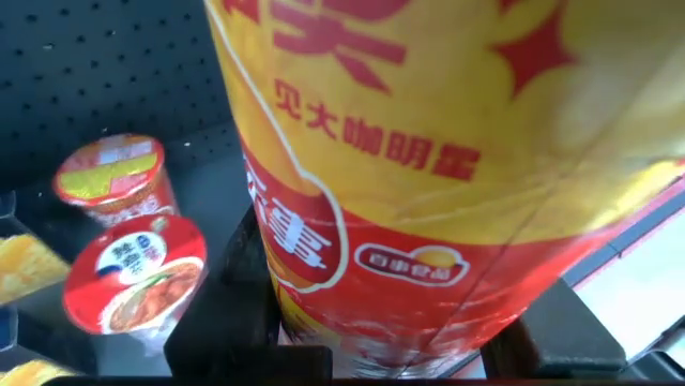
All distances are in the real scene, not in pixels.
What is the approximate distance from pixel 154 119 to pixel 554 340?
1.430 ft

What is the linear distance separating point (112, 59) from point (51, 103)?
2.80 inches

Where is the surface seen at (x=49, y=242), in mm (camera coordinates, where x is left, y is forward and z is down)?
(276, 330, 43)

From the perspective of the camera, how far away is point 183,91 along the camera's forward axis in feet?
1.31

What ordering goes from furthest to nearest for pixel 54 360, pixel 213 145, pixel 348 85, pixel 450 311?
pixel 213 145
pixel 54 360
pixel 450 311
pixel 348 85

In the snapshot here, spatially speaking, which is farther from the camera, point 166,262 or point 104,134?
point 104,134

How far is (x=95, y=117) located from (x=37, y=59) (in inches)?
2.72

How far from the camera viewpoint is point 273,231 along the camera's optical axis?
6.3 cm

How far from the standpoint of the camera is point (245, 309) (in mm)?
76

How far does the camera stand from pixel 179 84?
1.281 feet

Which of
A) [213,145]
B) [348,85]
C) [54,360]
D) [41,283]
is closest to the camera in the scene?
[348,85]

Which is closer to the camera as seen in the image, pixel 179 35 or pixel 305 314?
pixel 305 314

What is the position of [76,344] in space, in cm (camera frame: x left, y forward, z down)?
(22.5, 29.5, 12.3)

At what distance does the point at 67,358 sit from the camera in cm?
27.1

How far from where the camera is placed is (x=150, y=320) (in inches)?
9.15

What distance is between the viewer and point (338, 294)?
6.4cm

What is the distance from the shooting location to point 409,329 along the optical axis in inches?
2.66

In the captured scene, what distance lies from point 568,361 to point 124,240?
289mm

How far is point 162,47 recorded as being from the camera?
35.6cm

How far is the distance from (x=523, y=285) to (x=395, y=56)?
4.4 centimetres

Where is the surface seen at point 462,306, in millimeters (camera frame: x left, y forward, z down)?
(-20, 60, 18)

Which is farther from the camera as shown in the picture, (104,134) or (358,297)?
(104,134)
